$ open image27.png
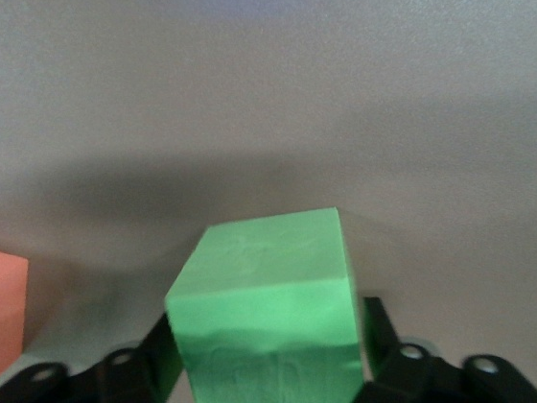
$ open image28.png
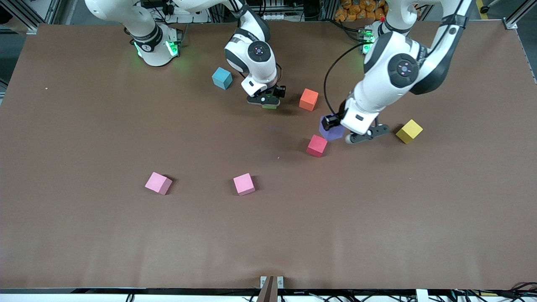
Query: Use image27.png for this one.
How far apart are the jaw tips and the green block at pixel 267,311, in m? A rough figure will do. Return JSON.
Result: {"answer_m": 0.06}
